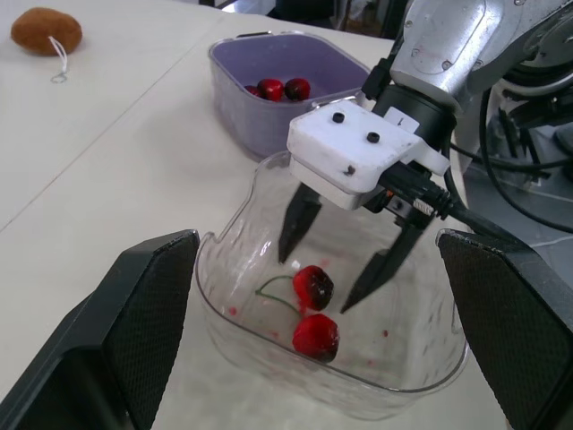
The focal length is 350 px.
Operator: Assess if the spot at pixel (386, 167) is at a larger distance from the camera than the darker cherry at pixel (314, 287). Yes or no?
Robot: no
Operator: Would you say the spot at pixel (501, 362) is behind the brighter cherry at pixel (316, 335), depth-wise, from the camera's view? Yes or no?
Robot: no
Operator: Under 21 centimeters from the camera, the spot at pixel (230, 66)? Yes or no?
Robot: no
